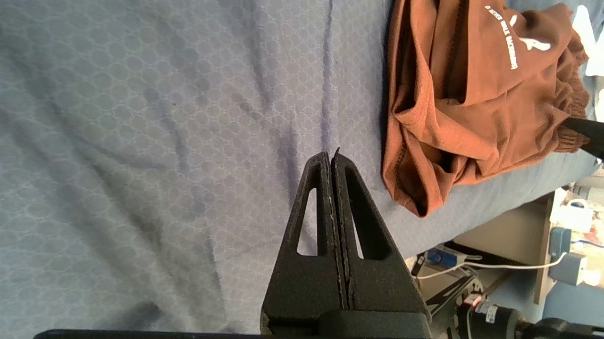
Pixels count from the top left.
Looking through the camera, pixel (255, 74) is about 6.9 in away.
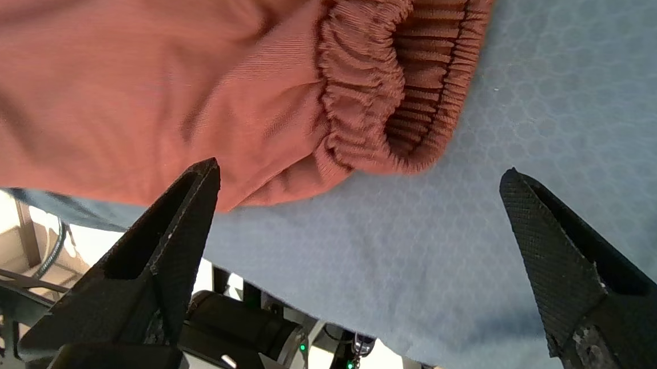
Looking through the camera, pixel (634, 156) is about 5.2 in away.
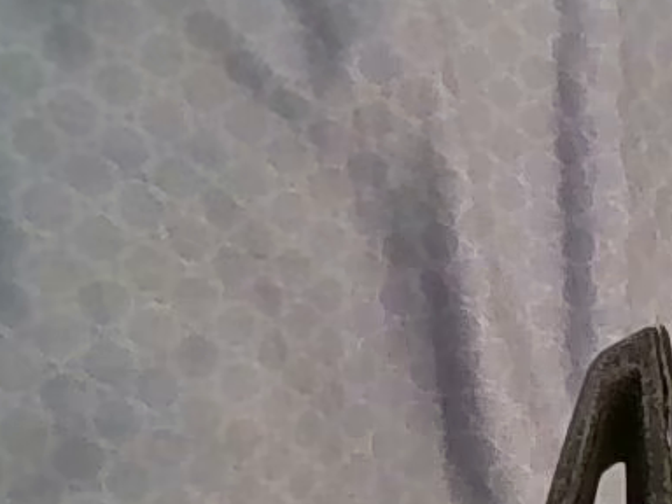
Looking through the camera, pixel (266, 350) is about 7.3 in away.
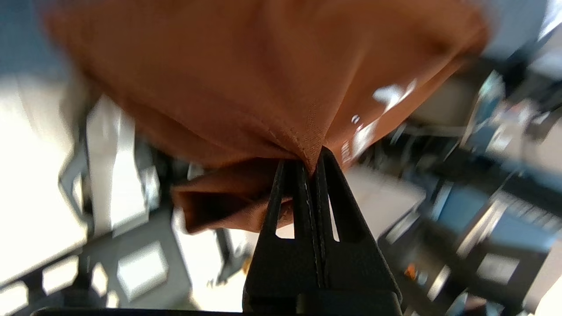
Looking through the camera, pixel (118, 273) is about 14.5 in away.
